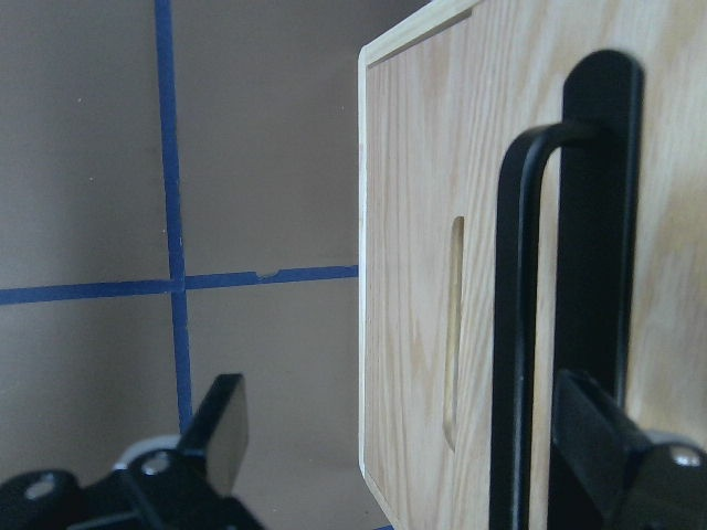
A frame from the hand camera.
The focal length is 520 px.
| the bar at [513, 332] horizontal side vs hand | right |
